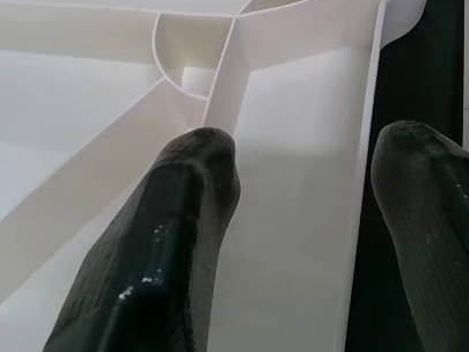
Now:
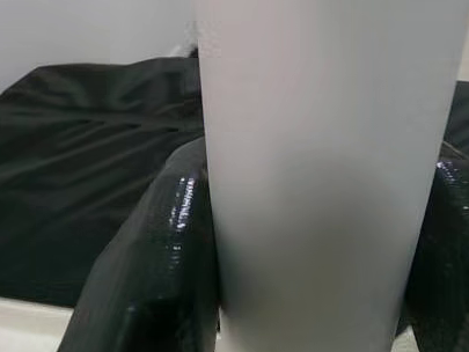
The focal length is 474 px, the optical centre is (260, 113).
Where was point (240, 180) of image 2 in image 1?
moved
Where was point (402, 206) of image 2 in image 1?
moved
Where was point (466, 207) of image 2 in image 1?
on the gripper
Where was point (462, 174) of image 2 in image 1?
on the gripper
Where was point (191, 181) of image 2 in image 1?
on the gripper
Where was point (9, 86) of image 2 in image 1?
out of view
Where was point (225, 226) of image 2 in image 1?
moved
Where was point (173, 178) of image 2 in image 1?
on the gripper
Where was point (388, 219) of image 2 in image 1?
moved
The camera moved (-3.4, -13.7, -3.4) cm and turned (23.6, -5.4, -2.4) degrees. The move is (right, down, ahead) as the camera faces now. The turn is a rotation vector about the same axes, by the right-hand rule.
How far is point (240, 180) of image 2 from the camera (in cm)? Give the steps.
In image 1: it moved, so can't triangulate
Depth by eye: about 6.2 cm
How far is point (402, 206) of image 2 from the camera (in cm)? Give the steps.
In image 1: it moved, so can't triangulate
Depth by eye: about 6.2 cm
